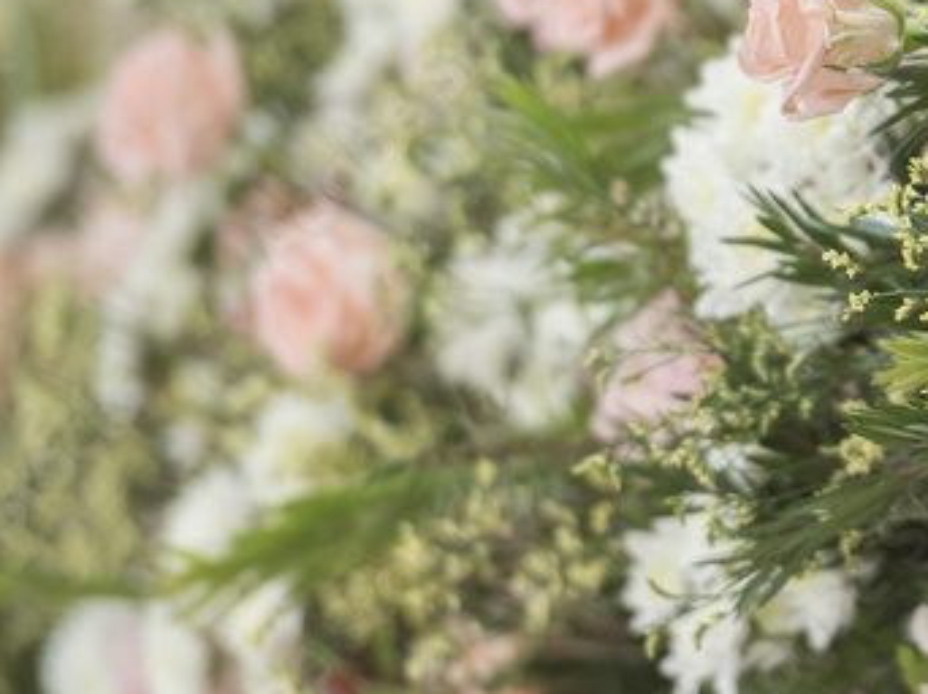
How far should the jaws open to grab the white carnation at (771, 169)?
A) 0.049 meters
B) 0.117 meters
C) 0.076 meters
C
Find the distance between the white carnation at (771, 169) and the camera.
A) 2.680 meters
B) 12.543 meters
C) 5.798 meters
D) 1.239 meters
D
